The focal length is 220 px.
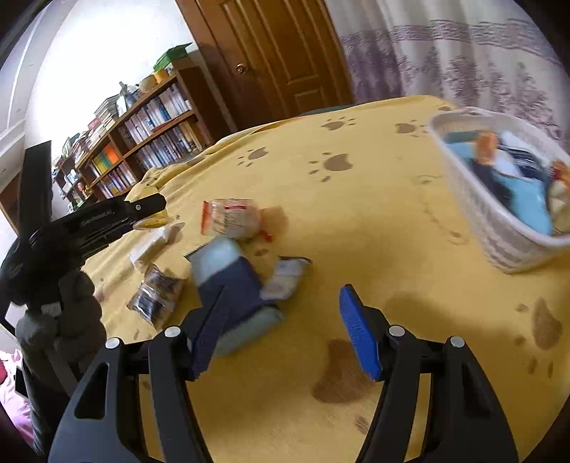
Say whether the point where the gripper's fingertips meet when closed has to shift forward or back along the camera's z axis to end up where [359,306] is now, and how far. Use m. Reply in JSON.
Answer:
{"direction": "back", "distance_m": 0.037}

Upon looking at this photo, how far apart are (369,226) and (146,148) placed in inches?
65.24

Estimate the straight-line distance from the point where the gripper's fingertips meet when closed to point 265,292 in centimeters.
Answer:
2.7

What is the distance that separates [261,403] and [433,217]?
19.9cm

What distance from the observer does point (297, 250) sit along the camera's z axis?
193mm

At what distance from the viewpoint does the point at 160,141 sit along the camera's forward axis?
1.244 m

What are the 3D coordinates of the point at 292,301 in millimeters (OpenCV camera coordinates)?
(7, 52, 160)

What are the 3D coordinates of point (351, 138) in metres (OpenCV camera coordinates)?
(0.104, -0.146, 0.302)

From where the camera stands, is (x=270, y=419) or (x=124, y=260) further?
(x=124, y=260)

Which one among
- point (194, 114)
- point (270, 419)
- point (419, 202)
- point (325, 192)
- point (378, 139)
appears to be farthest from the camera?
point (194, 114)

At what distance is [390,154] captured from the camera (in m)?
0.242

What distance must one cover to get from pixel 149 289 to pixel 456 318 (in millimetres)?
274

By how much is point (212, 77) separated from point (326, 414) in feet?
4.995

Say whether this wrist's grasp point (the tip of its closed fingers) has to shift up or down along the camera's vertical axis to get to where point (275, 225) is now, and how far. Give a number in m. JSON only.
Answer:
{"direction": "up", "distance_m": 0.044}

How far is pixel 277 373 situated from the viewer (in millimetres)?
125

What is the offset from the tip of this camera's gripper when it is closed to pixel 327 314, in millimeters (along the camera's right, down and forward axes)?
(30, 20, 14)

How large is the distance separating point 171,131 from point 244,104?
0.513 metres

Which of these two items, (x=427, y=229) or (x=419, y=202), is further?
(x=419, y=202)

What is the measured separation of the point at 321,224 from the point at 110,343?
187 millimetres

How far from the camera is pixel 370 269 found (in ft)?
0.506

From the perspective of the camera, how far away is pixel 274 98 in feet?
3.742

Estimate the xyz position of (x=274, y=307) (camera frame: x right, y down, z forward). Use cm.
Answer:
(-0.6, 5.3, 15.0)

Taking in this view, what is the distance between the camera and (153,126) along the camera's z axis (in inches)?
45.76

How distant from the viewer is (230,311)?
0.154 m

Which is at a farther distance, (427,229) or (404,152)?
(404,152)

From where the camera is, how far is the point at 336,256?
0.174 metres

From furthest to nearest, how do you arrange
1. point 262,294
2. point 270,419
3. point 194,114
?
point 194,114
point 262,294
point 270,419
